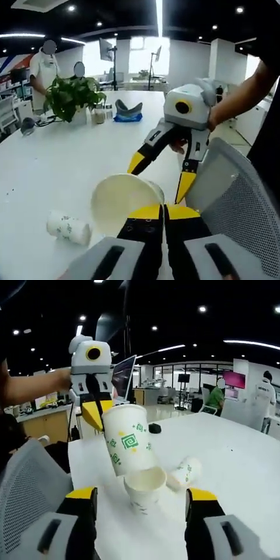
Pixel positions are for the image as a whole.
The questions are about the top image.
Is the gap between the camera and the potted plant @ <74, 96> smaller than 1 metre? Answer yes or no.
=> yes
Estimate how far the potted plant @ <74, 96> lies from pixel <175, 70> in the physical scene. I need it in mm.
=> ~5169 millimetres
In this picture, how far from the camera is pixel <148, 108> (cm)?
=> ~112.0 centimetres
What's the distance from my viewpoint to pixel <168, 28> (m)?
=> ~3.579 metres
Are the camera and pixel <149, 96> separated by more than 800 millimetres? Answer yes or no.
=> yes
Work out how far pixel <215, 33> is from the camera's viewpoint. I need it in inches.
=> ~129.9 inches
